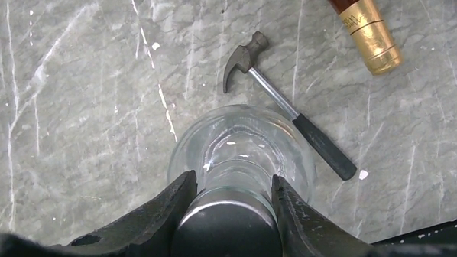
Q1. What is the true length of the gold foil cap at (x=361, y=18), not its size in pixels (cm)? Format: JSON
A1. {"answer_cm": 6.2}

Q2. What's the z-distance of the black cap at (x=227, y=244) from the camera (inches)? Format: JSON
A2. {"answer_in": 3.8}

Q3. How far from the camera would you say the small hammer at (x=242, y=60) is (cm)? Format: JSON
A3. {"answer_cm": 31.1}

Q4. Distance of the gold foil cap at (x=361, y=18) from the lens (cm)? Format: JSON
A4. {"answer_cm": 26.9}

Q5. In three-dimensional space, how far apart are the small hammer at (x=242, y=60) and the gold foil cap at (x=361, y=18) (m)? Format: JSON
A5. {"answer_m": 0.110}

